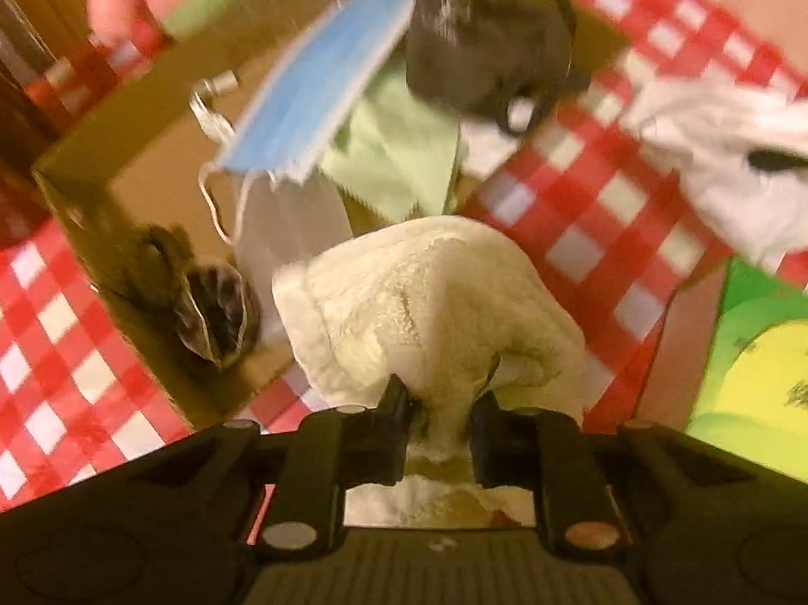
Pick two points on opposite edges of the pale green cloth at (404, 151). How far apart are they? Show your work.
Physical size ≈ 7.3 cm
Opposite edges: (351, 111), (452, 186)
Size in the image = √((452 - 351)² + (186 - 111)²) = 126 px
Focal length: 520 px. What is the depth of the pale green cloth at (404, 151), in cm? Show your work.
Depth = focal length · physical size / size in the image = 520 · 7.3 / 126 = 30.1 cm
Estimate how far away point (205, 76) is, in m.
0.32
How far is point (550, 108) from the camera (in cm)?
29.5
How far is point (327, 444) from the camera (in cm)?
8.3
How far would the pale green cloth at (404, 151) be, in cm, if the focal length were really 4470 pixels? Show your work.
Depth = focal length · physical size / size in the image = 4470 · 7.3 / 126 = 259.0 cm
